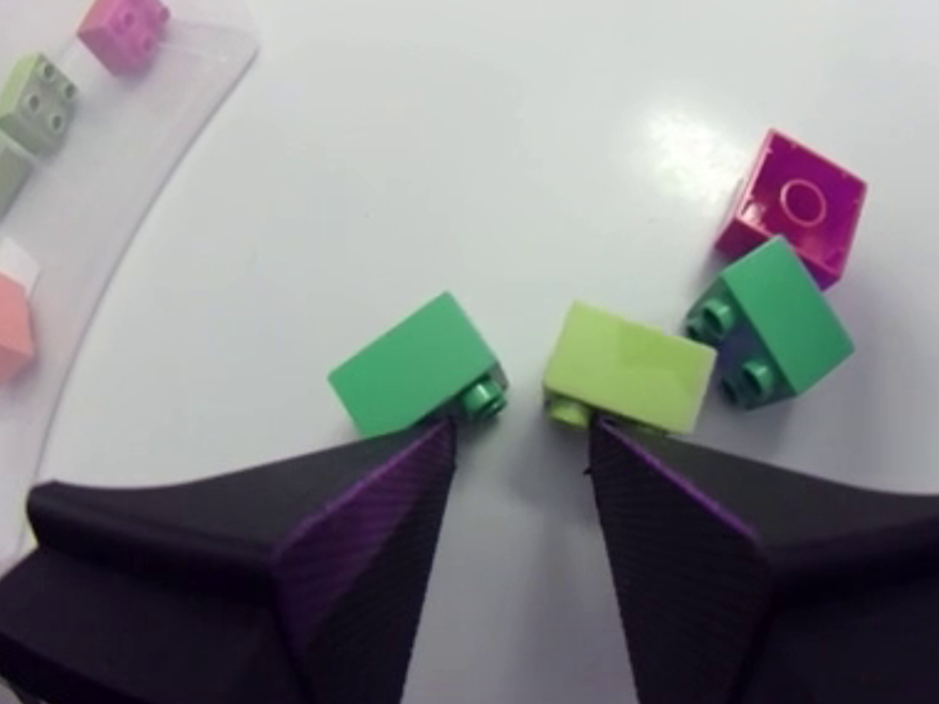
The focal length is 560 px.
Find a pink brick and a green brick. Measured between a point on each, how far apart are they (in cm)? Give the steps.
Pink brick: at (799, 201), depth ~ 13.2 cm
Green brick: at (426, 374), depth ~ 10.8 cm
Difference in the image plane ~ 9.9 cm
Depth difference = 13.2 - 10.8 = 2.4 cm
Distance = sqrt(difference in the image plane**2 + depth difference**2) = sqrt(9.9**2 + 2.4**2) = 10.2 cm
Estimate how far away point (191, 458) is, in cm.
13.6
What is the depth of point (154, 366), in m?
0.14
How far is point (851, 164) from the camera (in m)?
0.15
